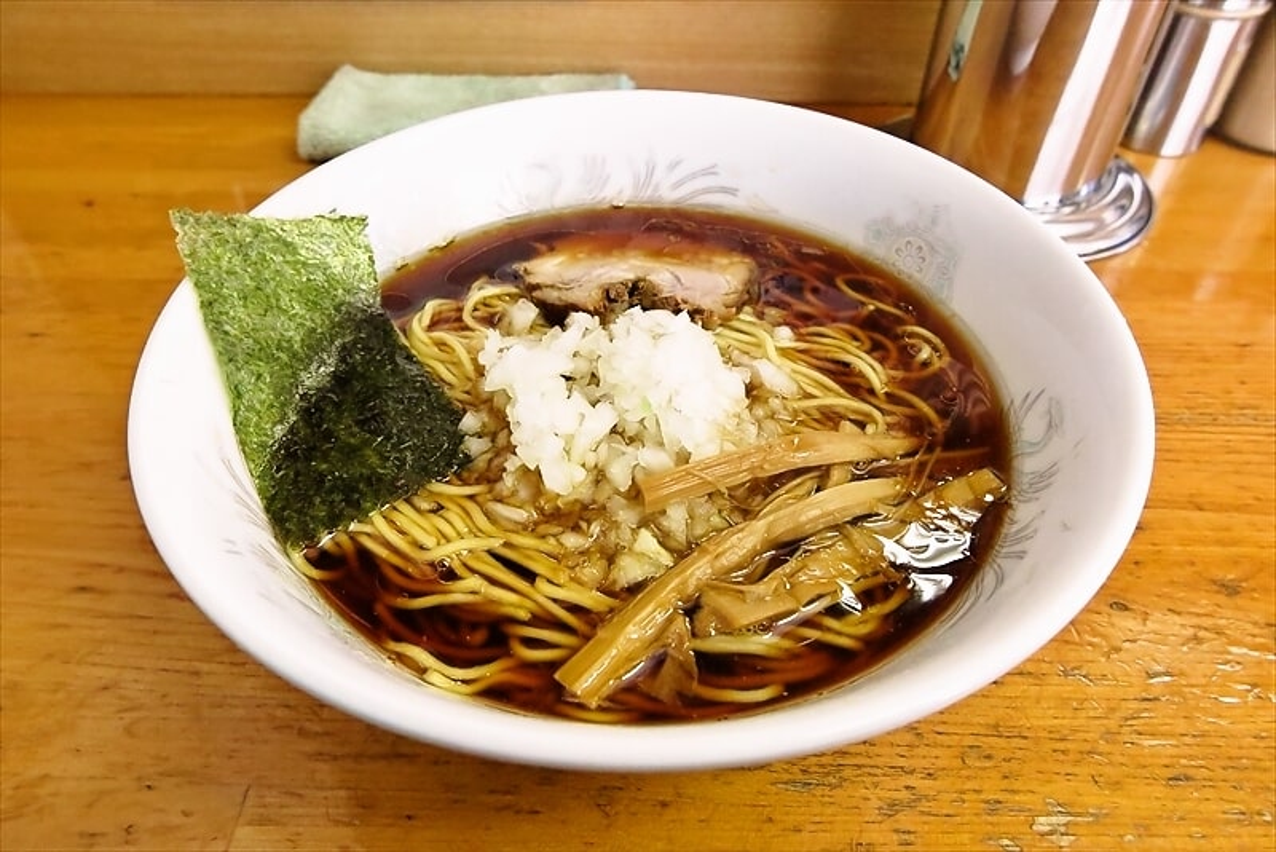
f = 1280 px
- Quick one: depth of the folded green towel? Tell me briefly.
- Around 15.3 inches.
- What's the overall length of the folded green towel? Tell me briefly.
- Approximately 4.0 inches.
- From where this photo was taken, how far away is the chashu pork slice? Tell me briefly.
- Depth: 12.1 inches.
